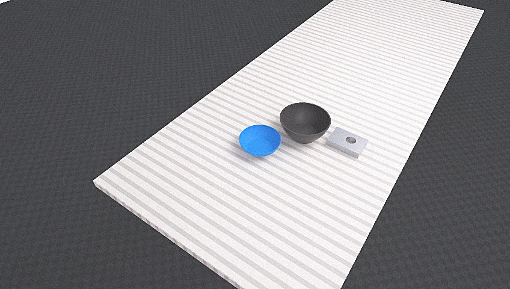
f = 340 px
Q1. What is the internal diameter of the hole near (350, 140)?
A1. ~0.03 m

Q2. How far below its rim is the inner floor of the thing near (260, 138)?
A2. ~0.04 m

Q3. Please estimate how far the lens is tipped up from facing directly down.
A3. ~45 deg

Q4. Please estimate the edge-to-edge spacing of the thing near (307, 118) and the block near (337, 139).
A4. ~0.02 m

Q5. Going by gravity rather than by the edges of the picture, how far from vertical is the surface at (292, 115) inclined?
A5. ~28 deg

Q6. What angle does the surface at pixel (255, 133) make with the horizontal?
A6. ~49 deg

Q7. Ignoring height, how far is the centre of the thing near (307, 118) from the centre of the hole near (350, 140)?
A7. ~0.16 m

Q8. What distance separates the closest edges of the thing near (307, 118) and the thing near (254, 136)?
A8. ~0.02 m

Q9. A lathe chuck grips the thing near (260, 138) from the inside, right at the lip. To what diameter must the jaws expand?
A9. ~0.13 m

